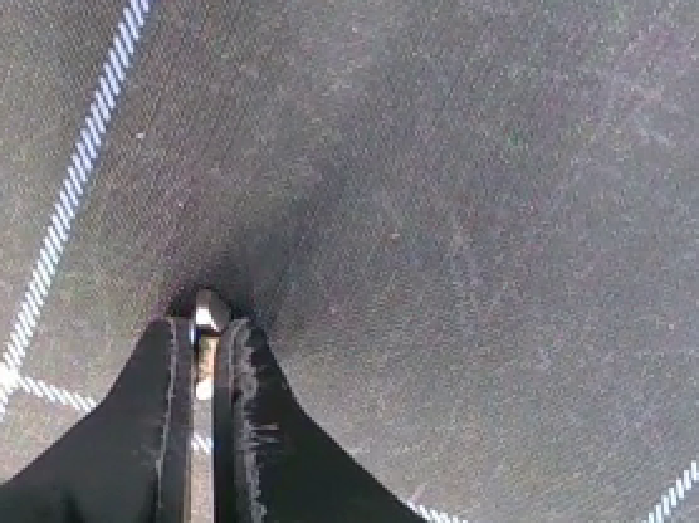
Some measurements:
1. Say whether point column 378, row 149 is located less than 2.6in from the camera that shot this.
no
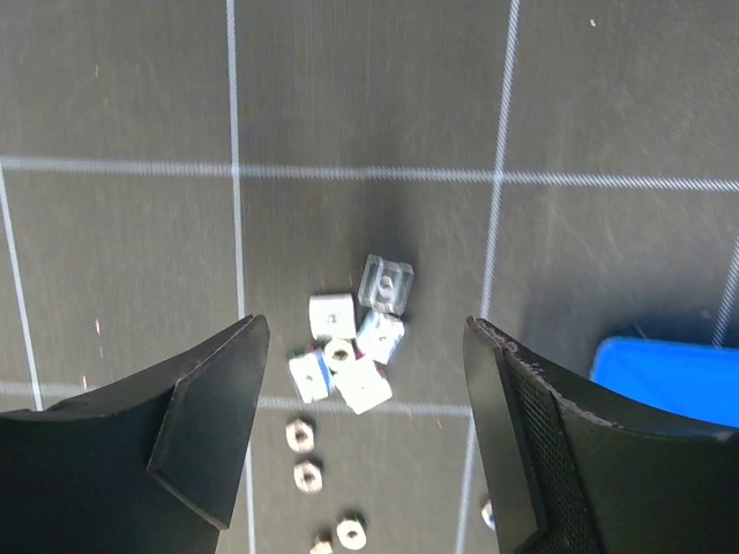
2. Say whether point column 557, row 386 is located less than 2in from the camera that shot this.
no
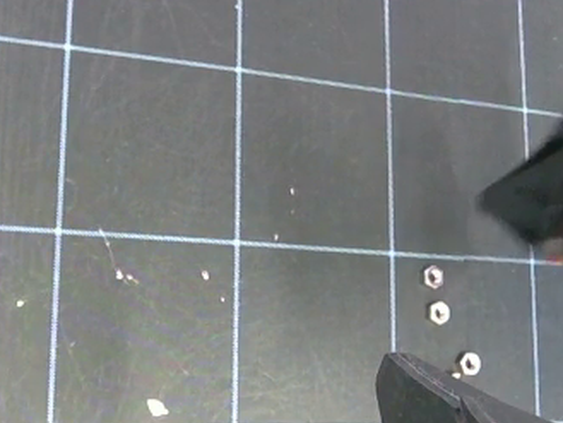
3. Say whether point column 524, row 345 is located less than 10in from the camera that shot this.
no
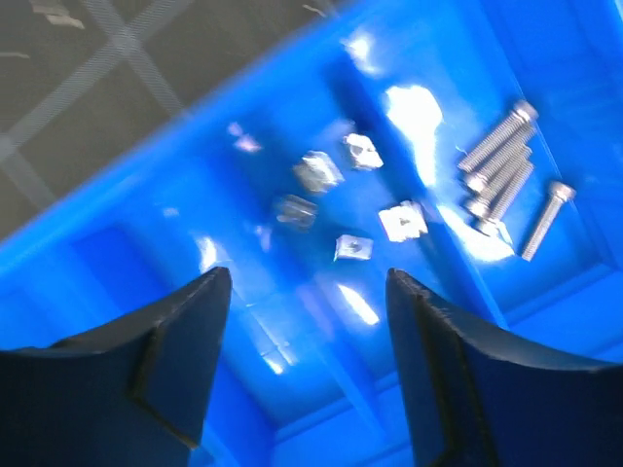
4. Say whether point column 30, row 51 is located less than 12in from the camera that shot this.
yes
